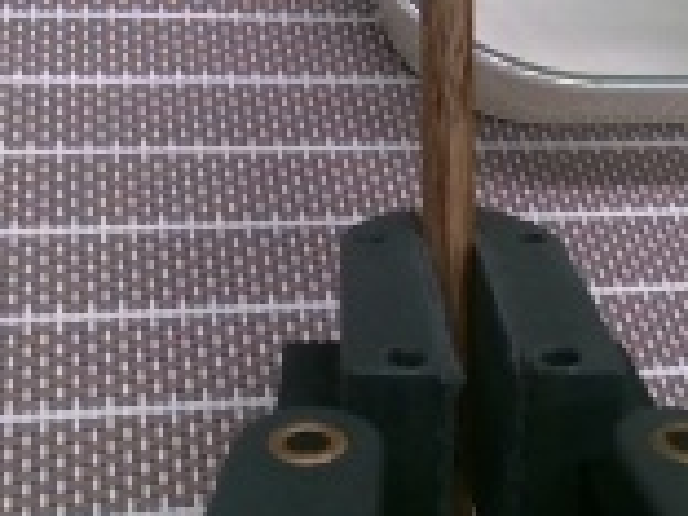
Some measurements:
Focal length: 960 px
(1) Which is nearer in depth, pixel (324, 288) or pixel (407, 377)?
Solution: pixel (407, 377)
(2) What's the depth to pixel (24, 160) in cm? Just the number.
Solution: 13.0
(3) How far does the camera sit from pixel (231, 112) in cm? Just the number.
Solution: 14.0
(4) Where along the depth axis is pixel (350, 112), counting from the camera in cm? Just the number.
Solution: 14.4
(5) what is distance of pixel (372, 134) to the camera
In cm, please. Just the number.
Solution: 14.2
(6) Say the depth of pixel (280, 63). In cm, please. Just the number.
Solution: 14.6
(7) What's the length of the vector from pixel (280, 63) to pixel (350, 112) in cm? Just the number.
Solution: 1.3
